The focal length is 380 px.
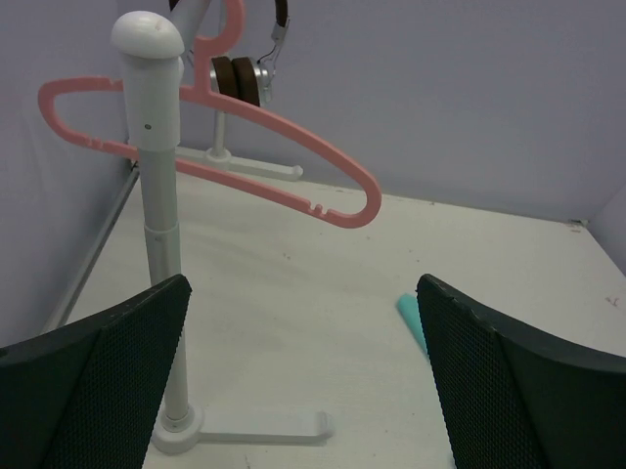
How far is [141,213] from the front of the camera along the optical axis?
69.1cm

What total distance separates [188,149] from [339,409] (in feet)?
2.027

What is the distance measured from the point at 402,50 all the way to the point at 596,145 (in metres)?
0.538

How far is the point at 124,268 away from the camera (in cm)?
60.1

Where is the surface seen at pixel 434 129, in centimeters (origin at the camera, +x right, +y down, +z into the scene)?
(25.5, -23.9, 84.0)

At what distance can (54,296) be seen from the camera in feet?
1.813

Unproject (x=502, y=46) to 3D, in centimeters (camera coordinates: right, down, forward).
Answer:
(35.1, -36.7, 72.4)

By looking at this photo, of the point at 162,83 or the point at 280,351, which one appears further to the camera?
the point at 280,351

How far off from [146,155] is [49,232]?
43.4cm

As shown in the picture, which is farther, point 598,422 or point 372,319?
point 372,319

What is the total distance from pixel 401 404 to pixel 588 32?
757mm

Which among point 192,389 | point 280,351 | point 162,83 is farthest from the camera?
point 280,351

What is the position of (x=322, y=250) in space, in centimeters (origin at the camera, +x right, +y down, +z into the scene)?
(0.6, 2.5, 72.7)

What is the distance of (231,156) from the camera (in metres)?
0.841

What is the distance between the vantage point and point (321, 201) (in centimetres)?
83.6

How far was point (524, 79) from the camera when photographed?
77.0 centimetres

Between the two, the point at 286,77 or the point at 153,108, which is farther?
the point at 286,77

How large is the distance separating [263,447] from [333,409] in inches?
4.08

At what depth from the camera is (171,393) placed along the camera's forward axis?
385mm

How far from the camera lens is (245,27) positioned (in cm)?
68.3

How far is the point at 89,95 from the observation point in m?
0.592

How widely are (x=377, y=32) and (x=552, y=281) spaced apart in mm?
629

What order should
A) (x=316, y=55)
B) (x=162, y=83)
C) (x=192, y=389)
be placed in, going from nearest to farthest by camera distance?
1. (x=162, y=83)
2. (x=192, y=389)
3. (x=316, y=55)
